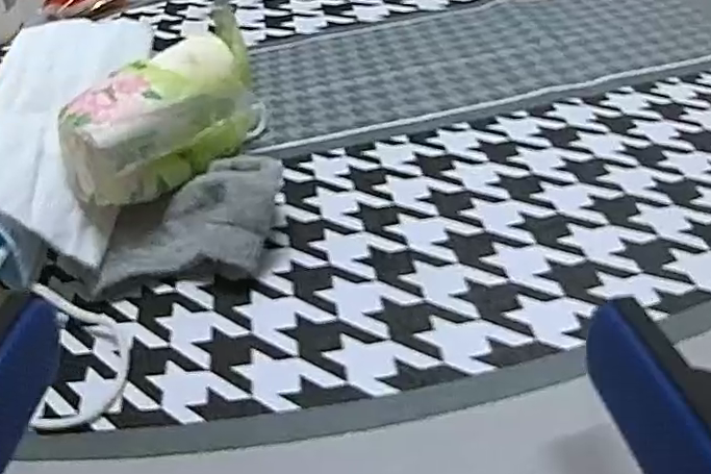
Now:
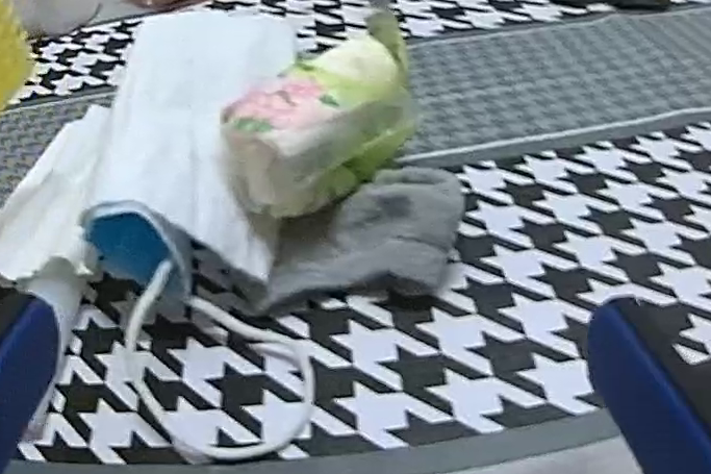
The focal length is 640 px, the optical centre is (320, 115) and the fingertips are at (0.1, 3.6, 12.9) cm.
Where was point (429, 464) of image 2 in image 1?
[218, 439]
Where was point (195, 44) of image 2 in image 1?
[58, 51]
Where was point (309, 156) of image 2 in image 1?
[128, 147]
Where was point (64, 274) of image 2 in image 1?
out of view
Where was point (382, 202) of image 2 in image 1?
[207, 189]
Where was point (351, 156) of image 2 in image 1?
[181, 147]
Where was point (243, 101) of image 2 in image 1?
[75, 100]
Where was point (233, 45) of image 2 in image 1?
[91, 50]
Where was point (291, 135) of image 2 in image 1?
[108, 128]
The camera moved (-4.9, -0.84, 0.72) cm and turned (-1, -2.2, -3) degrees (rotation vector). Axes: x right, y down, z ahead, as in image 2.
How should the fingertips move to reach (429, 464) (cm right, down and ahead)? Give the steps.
Same point in image 1: (218, 439)
Lens distortion: too large to triangulate
Estimated depth ≈ 13.6 cm
Right of the camera ≈ 2.6 cm
Down from the camera ≈ 8.4 cm
From the fingertips = (right, down, depth) − fingertips = (2.6, 8.4, 13.6) − (0.1, 3.6, 12.9) = (2.5, 4.8, 0.7) cm
Between the fingers? no
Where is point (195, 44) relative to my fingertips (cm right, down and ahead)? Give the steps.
Same point in image 1: (58, 51)
Lens distortion: too large to triangulate
Estimated depth ≈ 24.3 cm
Right of the camera ≈ -4.9 cm
Down from the camera ≈ -2.8 cm
From the fingertips = (right, down, depth) − fingertips = (-4.9, -2.8, 24.3) − (0.1, 3.6, 12.9) = (-5.0, -6.4, 11.4) cm
Between the fingers? no
